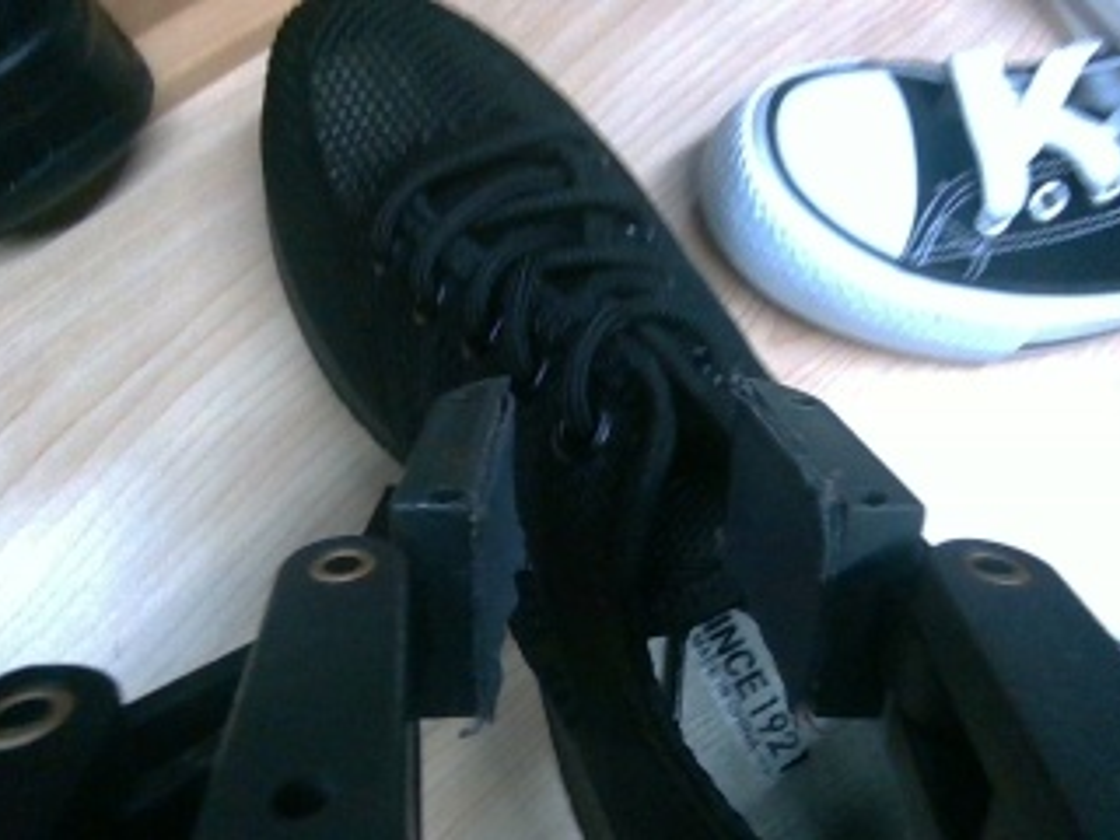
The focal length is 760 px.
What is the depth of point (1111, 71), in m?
0.219
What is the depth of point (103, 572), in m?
0.199
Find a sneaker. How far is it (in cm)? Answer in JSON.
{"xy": [971, 208], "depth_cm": 20.7}
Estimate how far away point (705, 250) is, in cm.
24.4
